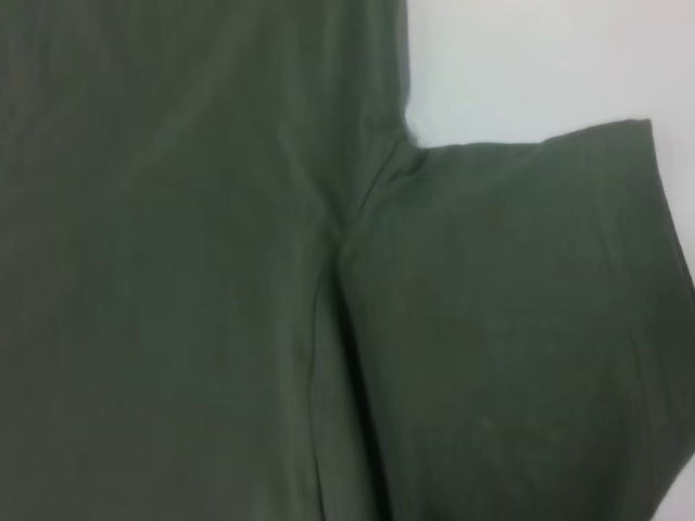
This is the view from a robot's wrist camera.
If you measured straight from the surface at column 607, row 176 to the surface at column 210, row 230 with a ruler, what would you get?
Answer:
Straight-line distance, the surface at column 607, row 176 to the surface at column 210, row 230: 160 millimetres.
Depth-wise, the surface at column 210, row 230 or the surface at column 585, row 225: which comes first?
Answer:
Comparing the surface at column 210, row 230 with the surface at column 585, row 225, the nearer to the camera is the surface at column 585, row 225.
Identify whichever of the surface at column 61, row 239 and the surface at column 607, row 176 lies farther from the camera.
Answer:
Of the pair the surface at column 61, row 239 and the surface at column 607, row 176, the one farther out is the surface at column 61, row 239.
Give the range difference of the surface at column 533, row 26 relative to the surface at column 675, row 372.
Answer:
The distance from the camera to the surface at column 533, row 26 exceeds that to the surface at column 675, row 372 by 59 millimetres.
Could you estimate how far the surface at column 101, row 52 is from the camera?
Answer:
The estimated depth of the surface at column 101, row 52 from the camera is 355 millimetres.
